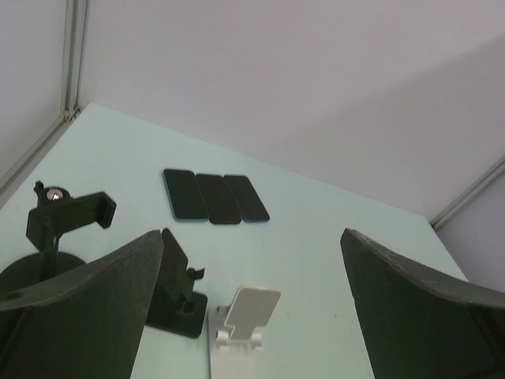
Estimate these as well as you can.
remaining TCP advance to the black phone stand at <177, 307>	58 millimetres
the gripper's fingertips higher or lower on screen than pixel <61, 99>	Lower
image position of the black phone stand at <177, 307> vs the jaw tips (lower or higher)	Lower
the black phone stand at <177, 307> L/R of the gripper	Left
